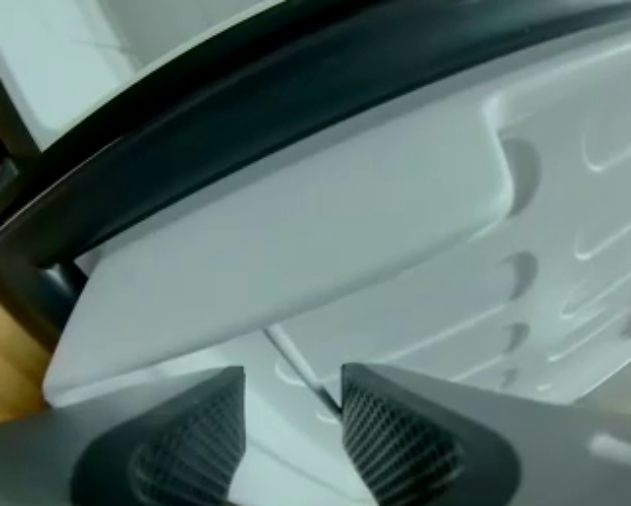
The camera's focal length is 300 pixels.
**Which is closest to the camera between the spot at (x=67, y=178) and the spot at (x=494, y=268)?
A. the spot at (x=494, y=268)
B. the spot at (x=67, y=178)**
B. the spot at (x=67, y=178)

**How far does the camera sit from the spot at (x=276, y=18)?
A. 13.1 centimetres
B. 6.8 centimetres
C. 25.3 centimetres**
B. 6.8 centimetres

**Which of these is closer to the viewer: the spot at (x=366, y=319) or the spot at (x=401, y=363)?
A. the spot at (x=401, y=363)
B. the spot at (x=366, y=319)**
B. the spot at (x=366, y=319)

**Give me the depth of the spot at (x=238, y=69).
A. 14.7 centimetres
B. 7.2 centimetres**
B. 7.2 centimetres

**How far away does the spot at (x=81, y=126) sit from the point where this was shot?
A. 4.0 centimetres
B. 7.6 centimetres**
B. 7.6 centimetres

